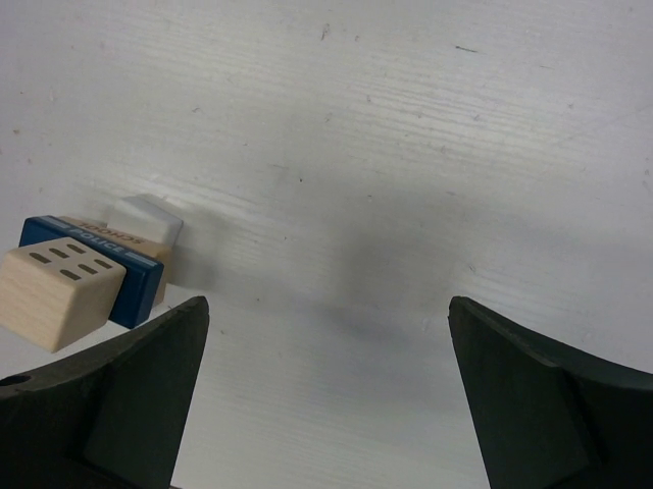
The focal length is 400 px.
Operator: Would the blue block marked POLICE @ (138, 288) be to the left of the fingers in this picture? True or false?
Robot: true
Operator: Tell me if the beige block @ (56, 291) is on the right or left side of the gripper as shown in the photo.
Robot: left
